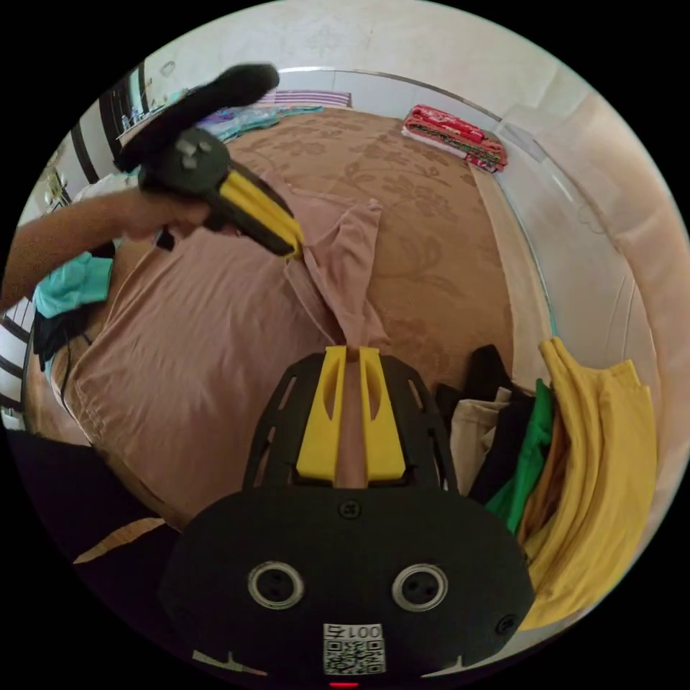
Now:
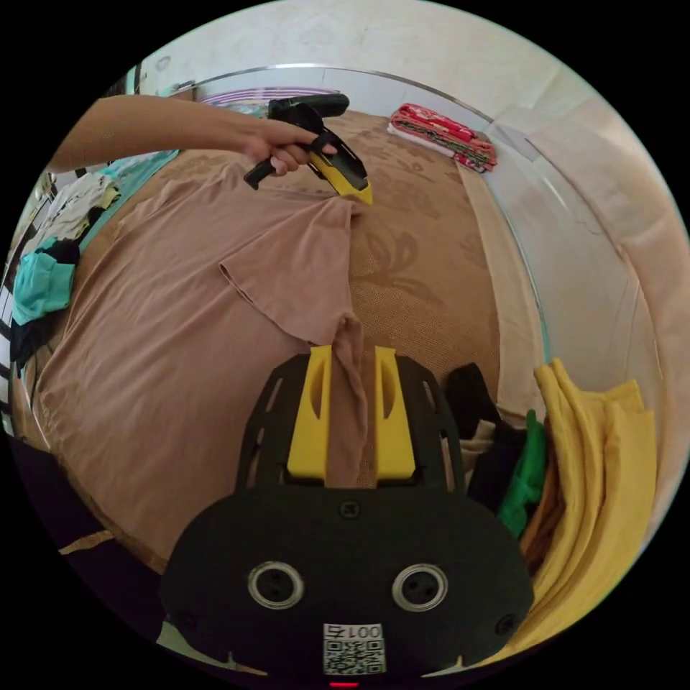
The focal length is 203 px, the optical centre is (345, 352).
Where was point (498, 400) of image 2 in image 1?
[513, 377]
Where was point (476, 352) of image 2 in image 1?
[494, 336]
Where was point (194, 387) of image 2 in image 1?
[265, 363]
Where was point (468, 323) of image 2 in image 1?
[486, 313]
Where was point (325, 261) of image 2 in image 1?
[368, 262]
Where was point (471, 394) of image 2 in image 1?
[491, 368]
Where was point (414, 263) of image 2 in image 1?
[439, 263]
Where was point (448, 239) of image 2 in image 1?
[466, 241]
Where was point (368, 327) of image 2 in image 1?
[407, 315]
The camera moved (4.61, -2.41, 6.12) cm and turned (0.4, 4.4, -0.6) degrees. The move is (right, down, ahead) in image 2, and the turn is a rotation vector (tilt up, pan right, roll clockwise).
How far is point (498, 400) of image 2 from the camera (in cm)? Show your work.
In image 1: (513, 377)
Lens distortion: too large to triangulate
Estimated depth ~ 26.6 cm
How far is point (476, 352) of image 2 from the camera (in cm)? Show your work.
In image 1: (494, 336)
Lens distortion: too large to triangulate
Estimated depth ~ 28.5 cm
